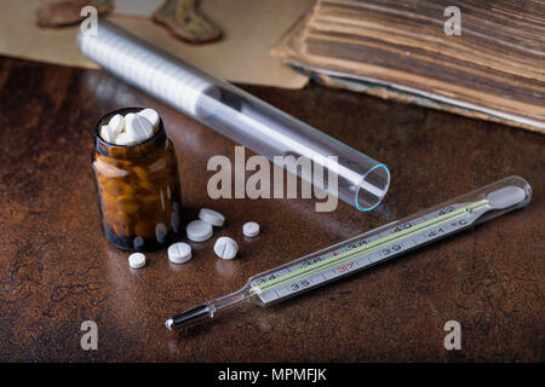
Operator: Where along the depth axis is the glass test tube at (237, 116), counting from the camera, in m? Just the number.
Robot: 0.355
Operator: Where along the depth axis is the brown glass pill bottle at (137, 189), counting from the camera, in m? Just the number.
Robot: 0.302
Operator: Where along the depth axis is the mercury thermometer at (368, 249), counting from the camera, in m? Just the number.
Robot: 0.315
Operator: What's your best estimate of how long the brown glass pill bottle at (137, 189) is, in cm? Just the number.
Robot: 4.3
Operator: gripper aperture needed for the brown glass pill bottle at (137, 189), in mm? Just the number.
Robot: 25
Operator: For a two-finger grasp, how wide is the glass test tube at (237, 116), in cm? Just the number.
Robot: 1.6
